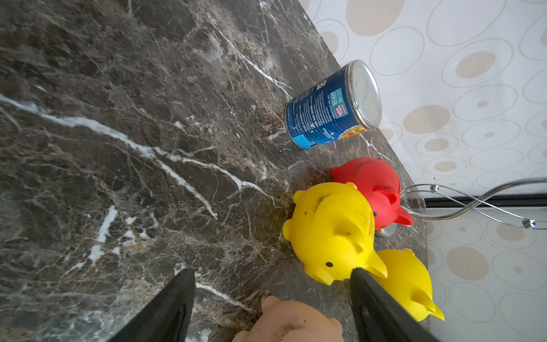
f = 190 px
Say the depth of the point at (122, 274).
15.4 cm

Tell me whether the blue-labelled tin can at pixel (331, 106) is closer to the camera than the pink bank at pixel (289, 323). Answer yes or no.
No

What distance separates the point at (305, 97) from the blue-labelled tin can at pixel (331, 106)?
4.9 cm

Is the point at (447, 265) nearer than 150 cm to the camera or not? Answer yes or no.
Yes

